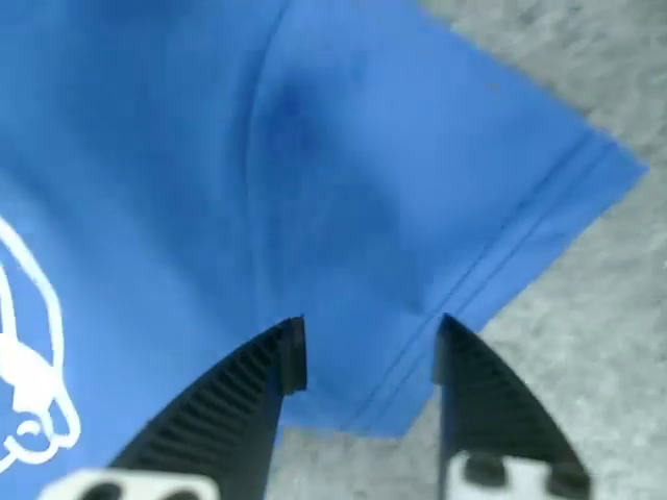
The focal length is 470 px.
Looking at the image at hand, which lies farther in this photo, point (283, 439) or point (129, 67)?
point (283, 439)

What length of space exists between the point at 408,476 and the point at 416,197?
108 millimetres

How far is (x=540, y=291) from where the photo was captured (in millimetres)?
155

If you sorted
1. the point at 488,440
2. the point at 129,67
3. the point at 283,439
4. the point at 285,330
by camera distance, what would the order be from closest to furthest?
1. the point at 488,440
2. the point at 285,330
3. the point at 129,67
4. the point at 283,439

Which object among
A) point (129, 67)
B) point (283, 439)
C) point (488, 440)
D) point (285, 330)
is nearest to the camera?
point (488, 440)

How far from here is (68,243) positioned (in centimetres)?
16.2

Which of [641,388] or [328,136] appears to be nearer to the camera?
[328,136]

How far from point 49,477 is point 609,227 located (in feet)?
0.755

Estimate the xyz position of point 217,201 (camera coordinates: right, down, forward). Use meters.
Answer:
(-0.038, -0.016, 0.153)

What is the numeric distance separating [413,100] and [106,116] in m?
0.095

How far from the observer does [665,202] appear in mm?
143

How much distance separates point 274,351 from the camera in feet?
0.376

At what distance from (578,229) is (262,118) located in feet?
0.336

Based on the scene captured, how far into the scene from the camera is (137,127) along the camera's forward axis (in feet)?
0.488

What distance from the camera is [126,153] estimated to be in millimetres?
152

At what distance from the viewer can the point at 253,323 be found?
6.52 inches

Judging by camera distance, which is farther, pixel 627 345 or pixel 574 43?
pixel 627 345

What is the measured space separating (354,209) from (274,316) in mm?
48

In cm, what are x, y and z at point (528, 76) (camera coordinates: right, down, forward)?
(5.7, -5.1, 13.7)

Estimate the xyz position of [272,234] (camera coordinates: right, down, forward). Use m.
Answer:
(-0.019, -0.005, 0.152)

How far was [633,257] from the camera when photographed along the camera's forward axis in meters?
0.149

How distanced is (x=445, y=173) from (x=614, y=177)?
49 millimetres

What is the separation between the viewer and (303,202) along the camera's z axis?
143 millimetres
